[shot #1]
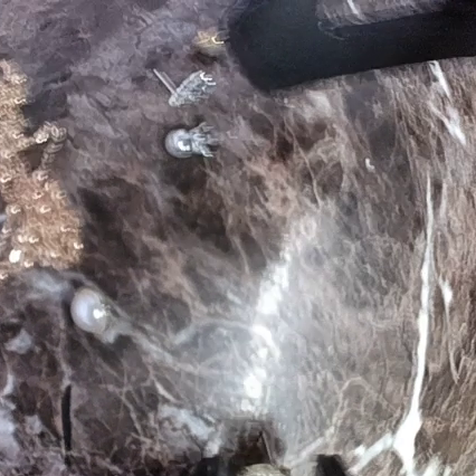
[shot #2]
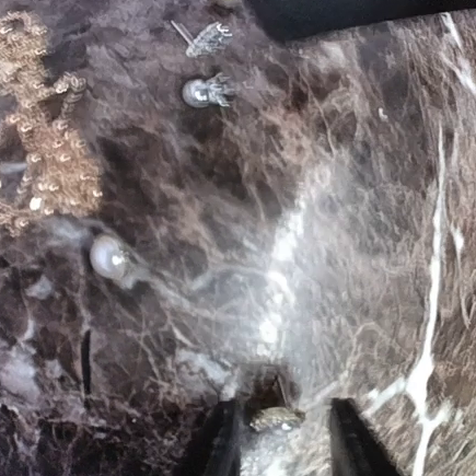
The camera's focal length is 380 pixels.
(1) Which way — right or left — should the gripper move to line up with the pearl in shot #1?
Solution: left
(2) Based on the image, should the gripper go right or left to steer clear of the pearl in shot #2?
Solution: right
